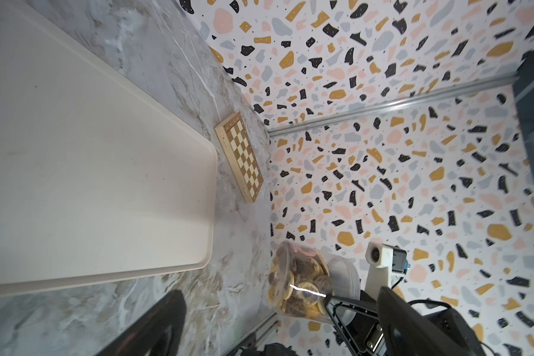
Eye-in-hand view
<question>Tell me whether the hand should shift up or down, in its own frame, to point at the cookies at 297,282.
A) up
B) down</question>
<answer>B</answer>
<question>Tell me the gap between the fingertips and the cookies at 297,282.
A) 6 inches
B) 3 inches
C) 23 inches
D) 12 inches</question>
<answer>A</answer>
